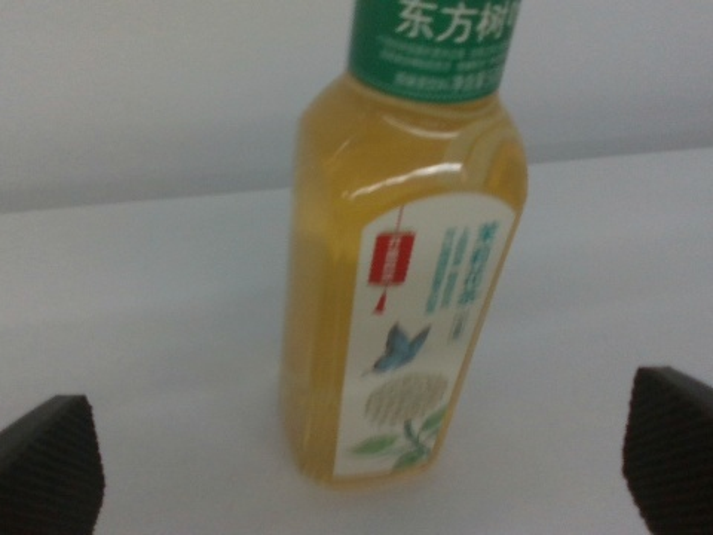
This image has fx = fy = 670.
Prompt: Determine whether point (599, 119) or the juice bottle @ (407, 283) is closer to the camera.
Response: juice bottle @ (407, 283)

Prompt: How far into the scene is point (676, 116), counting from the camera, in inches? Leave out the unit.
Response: 19.7

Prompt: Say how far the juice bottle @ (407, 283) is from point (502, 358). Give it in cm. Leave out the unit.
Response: 14.1

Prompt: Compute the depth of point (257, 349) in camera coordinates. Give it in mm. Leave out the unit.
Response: 299

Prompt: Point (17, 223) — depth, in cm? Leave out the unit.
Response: 35.1

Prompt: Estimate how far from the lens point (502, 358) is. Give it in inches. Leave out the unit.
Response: 12.2

